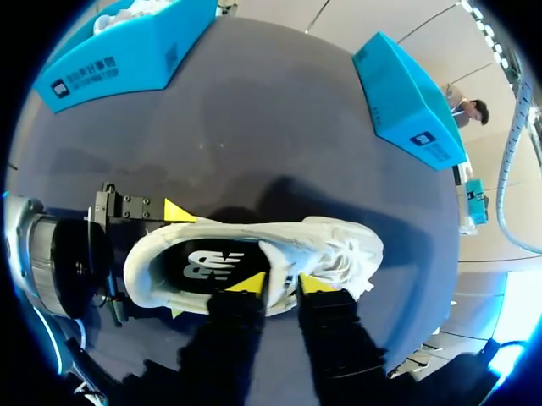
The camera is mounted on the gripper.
Determine whether the tongue at (275, 258) or the surface at (191, 249) is closer to the camera.
the tongue at (275, 258)
Depth to the dark insole at (204, 265), please.
15.2 cm
If I'm looking through this camera, how far away is the surface at (200, 103)?
20.6 cm
For this image, is the camera closer to the surface at (384, 295) or not, when compared with the surface at (395, 179)? Answer yes or no.
yes
From where the camera stands, is the surface at (363, 151) or the surface at (152, 93) closer?
the surface at (152, 93)
